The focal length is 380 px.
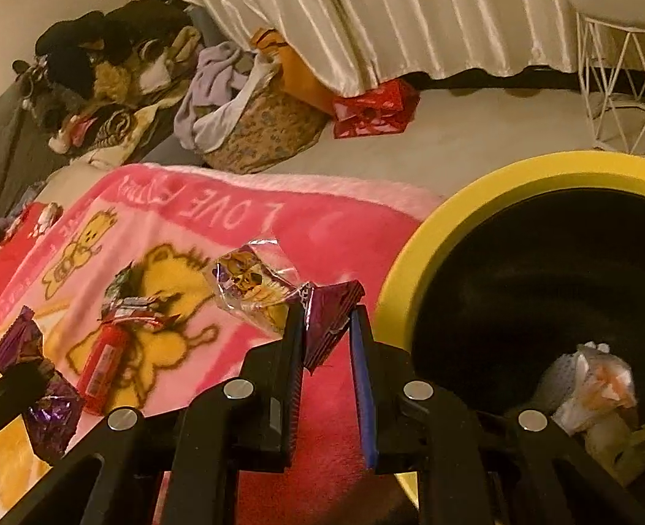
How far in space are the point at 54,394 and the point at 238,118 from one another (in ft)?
4.515

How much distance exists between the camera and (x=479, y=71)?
121.9 centimetres

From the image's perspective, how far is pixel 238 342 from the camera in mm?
290

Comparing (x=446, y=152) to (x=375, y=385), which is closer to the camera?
(x=375, y=385)

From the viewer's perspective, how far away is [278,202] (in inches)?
15.37

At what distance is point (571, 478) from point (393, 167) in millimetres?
1247

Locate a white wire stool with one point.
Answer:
[633, 67]

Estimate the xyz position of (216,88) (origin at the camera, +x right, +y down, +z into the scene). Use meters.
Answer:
(-0.429, -0.686, 1.351)

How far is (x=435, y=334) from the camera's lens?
0.232m

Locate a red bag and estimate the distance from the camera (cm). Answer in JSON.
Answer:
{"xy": [373, 109], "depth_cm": 139.7}

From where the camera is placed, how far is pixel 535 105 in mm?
1089

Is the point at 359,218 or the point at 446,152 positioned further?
the point at 446,152

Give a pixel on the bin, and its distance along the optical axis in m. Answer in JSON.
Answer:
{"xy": [563, 183], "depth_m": 0.228}

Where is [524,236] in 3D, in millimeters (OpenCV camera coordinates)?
(151, -16, 253)

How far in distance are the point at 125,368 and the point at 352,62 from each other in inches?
52.47

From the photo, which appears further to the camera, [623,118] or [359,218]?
[623,118]

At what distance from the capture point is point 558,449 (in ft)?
0.195

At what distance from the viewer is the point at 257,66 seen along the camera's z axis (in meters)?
1.334

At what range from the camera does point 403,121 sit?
1.357m

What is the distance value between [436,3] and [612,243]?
3.883 feet
